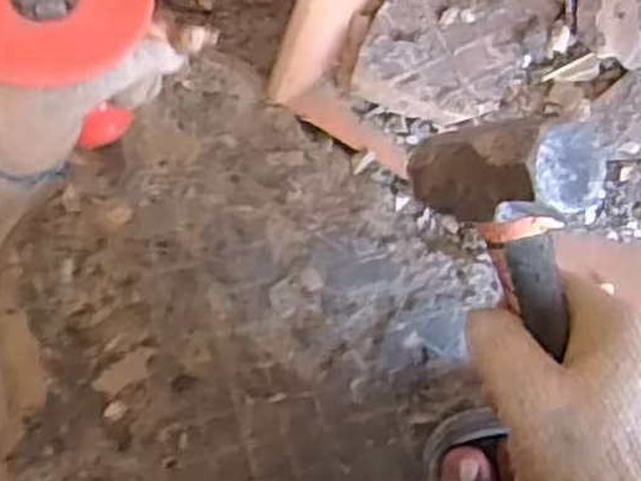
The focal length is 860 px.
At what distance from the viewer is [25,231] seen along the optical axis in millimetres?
544

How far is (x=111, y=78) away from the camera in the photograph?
359mm

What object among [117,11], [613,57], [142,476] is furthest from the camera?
[142,476]

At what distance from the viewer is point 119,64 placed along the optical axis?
356mm

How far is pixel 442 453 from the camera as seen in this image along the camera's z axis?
0.498m

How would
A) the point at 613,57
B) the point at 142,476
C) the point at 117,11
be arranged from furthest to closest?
the point at 142,476, the point at 613,57, the point at 117,11

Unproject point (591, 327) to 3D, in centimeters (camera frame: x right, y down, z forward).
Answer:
(11.7, 3.8, 36.4)

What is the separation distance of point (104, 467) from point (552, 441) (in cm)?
31.0

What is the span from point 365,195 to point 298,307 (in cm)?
7.8

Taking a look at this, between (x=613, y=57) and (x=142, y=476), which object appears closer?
(x=613, y=57)

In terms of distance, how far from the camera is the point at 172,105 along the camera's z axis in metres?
0.519

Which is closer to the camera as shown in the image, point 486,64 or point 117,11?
point 117,11

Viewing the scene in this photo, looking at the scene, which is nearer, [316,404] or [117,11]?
[117,11]

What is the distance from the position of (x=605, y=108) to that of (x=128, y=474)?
360mm

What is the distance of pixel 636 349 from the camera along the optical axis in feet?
1.145

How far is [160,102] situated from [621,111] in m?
0.278

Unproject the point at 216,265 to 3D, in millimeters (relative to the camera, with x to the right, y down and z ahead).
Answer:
(-58, 13, 529)

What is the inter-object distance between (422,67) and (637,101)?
0.137 metres

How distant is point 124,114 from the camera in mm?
426

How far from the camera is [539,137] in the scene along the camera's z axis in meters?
0.319

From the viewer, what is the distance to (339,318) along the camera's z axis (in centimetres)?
52.4

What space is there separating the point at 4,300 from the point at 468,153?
0.320 m

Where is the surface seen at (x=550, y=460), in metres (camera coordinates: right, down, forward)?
(0.091, 0.087, 0.340)
